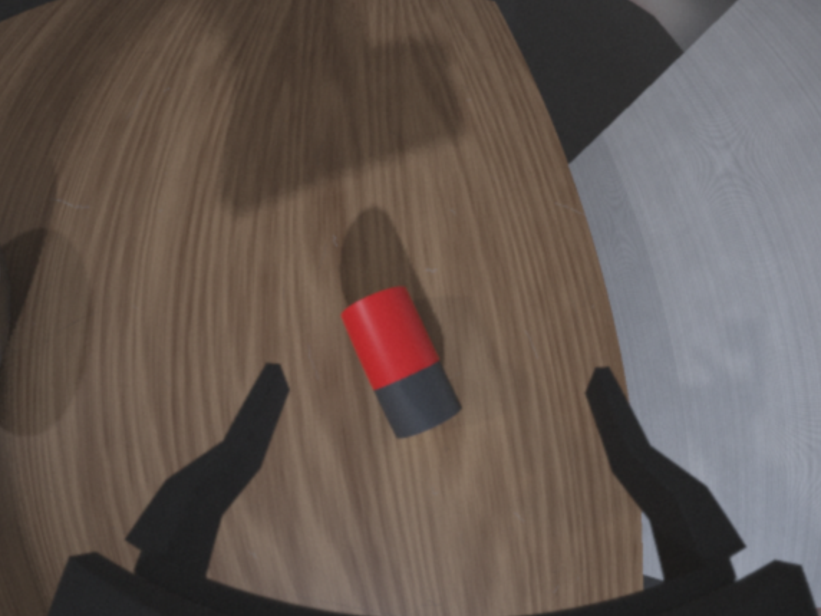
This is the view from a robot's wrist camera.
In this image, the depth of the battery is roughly fourteen centimetres.
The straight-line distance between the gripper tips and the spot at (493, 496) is eleven centimetres.
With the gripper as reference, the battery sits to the left.
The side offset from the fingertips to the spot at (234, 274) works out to ten centimetres left.
